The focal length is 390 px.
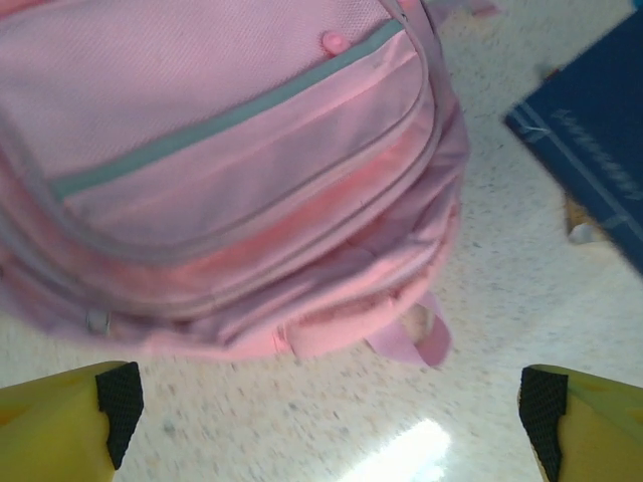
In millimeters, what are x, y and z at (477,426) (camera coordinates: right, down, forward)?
(114, 135, 282)

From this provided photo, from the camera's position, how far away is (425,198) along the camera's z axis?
0.229 metres

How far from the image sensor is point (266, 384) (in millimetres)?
240

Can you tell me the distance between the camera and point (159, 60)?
198 mm

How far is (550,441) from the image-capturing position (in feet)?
0.266

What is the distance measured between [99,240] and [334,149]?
0.121 m

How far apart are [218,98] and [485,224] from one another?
0.767ft

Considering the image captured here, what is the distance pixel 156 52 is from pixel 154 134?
0.046m

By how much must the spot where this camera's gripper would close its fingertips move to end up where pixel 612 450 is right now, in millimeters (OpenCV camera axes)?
(47, 0, -29)

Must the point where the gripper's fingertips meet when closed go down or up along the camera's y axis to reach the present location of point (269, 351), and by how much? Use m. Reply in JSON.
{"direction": "down", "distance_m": 0.024}

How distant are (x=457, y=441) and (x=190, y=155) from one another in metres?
0.258

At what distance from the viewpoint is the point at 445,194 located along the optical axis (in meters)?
0.228

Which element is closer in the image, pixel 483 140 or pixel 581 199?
pixel 581 199

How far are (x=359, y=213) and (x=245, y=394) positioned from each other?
0.419ft

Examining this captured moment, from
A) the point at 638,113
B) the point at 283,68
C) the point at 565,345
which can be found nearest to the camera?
the point at 638,113

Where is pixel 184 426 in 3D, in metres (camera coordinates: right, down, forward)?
(-0.078, 0.105, 0.220)

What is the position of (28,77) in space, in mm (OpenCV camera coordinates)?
(-131, -73, 173)

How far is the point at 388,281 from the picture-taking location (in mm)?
199

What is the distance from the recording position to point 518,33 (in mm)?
396

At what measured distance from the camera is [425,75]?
0.239 metres

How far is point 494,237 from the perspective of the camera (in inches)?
12.82

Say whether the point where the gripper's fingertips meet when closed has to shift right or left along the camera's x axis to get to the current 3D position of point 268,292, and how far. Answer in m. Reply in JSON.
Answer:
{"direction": "left", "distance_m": 0.027}

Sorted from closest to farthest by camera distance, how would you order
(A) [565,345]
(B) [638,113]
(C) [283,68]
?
(B) [638,113], (C) [283,68], (A) [565,345]

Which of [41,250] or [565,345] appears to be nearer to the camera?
[41,250]

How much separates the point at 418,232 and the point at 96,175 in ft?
0.517

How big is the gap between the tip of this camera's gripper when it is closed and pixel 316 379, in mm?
167

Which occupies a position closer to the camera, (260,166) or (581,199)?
(581,199)
